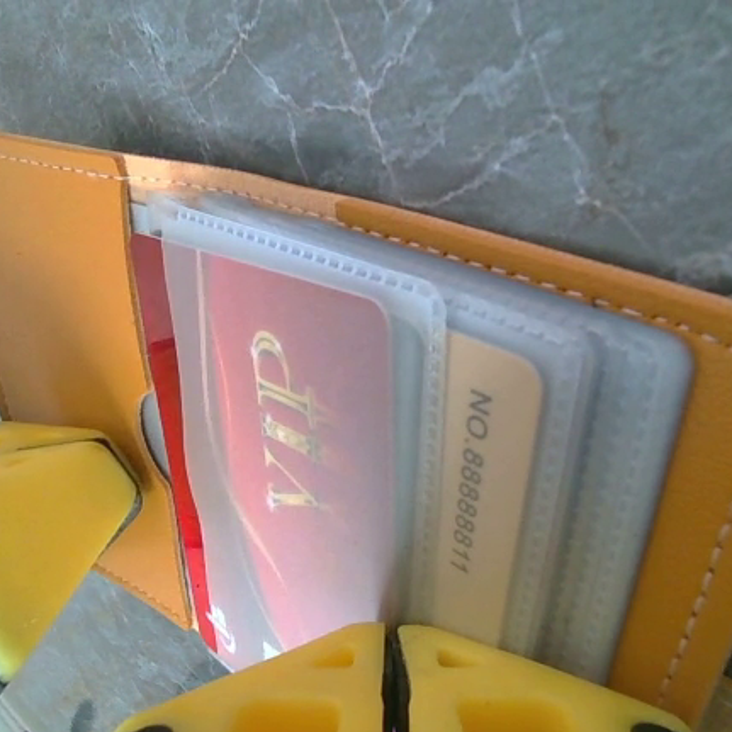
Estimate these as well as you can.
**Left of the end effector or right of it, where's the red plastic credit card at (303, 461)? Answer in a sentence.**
In the photo, the red plastic credit card at (303, 461) is found to the left of the gripper.

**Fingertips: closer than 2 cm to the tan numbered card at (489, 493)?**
No

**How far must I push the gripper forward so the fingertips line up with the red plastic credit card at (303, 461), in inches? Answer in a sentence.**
Depth-wise, along the approach, the red plastic credit card at (303, 461) lies in front of the fingers by 0.4 in.

